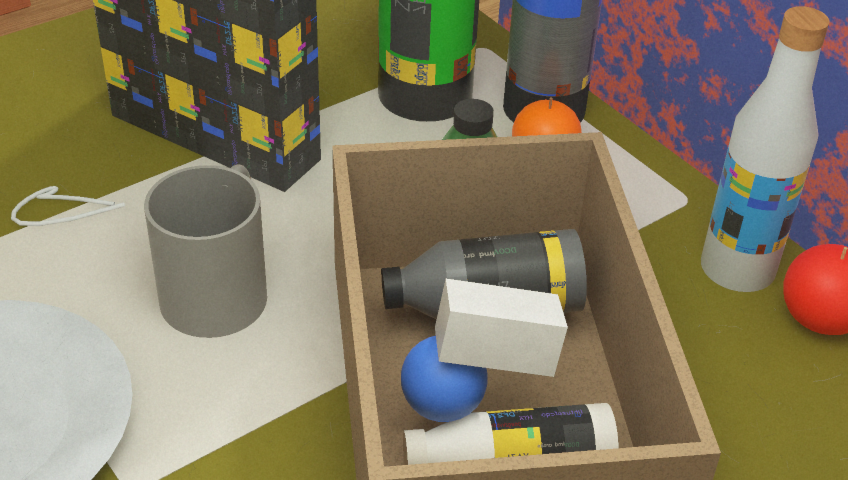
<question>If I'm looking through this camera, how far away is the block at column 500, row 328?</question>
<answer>Depth: 77.3 centimeters.</answer>
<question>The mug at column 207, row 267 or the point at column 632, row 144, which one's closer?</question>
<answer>the mug at column 207, row 267</answer>
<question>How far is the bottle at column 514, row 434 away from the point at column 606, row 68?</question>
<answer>Approximately 78.8 centimeters.</answer>
